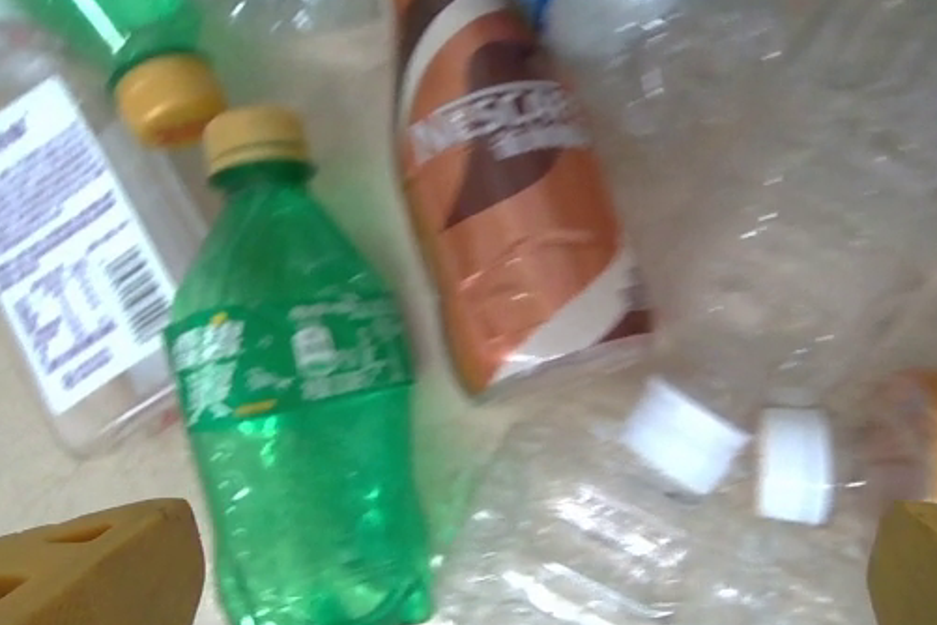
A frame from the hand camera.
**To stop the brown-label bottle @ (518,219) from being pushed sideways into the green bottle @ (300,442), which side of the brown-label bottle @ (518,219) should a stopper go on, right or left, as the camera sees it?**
left

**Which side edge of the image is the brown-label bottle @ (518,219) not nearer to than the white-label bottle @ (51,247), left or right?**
left

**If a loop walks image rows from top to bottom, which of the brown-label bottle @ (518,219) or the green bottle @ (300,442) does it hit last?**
the green bottle

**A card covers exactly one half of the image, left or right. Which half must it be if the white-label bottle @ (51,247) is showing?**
right

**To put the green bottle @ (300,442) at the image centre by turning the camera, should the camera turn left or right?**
left

